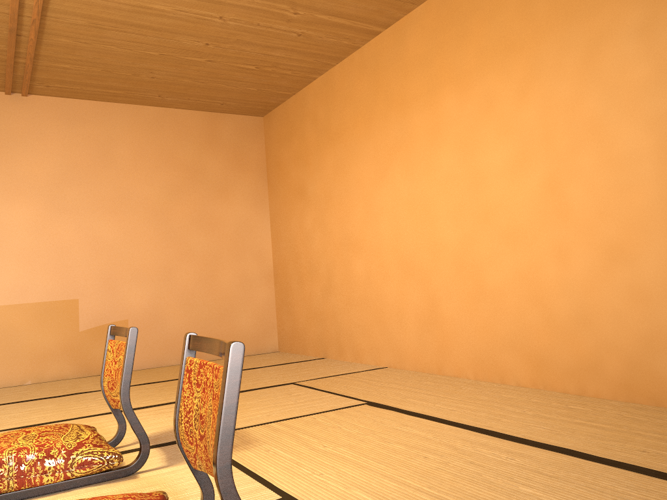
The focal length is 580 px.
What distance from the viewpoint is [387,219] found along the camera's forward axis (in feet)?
14.2

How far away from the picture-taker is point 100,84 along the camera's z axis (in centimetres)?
492

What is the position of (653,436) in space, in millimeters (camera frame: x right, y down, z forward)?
(1200, 656, 2165)

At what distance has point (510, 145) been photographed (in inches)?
129

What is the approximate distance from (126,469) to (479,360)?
220 centimetres

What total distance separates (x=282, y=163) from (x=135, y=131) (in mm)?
1423

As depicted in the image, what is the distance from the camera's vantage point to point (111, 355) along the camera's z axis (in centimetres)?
248

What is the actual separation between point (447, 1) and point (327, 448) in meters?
2.87

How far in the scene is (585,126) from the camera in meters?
2.87

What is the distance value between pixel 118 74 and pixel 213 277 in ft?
6.76

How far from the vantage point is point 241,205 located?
5.98 metres

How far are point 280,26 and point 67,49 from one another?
157cm

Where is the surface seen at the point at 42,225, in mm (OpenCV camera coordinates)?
(-2532, -313, 5017)

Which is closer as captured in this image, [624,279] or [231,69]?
[624,279]

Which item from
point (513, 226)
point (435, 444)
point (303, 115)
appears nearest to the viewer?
point (435, 444)

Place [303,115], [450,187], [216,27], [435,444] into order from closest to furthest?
[435,444]
[450,187]
[216,27]
[303,115]

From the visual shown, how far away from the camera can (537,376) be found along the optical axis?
319 cm

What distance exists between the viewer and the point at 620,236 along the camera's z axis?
2.74m

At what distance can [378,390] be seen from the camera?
348 centimetres

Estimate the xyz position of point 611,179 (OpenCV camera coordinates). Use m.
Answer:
(1.33, -0.39, 2.76)

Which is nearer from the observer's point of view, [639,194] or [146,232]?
[639,194]

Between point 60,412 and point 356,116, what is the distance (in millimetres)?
2993

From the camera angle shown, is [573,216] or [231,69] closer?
[573,216]
